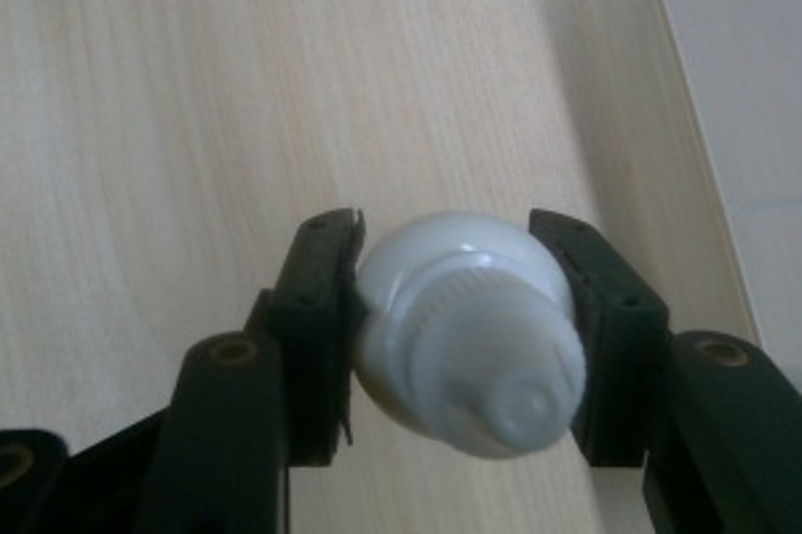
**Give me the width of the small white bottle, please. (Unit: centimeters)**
3.0

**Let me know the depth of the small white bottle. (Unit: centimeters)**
6.9

